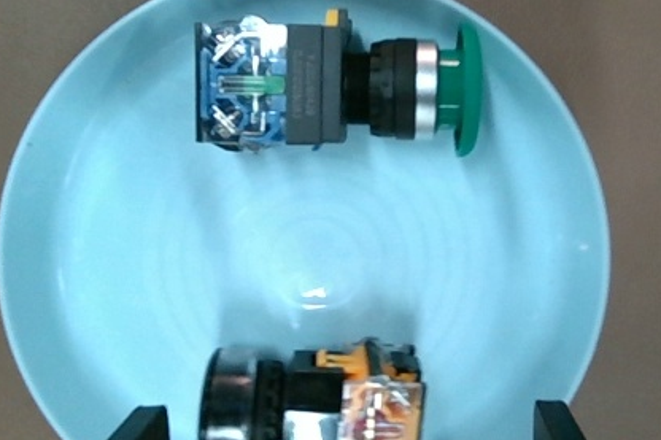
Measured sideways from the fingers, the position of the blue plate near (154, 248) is 68 mm left.
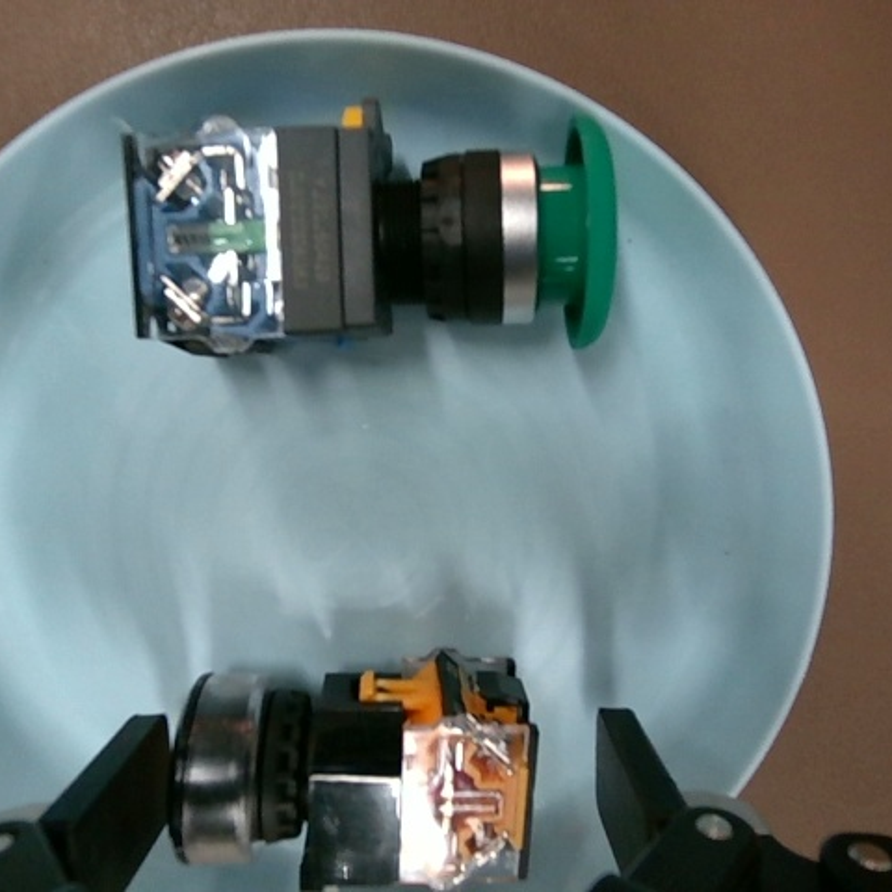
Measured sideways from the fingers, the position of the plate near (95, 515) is 61 mm left.
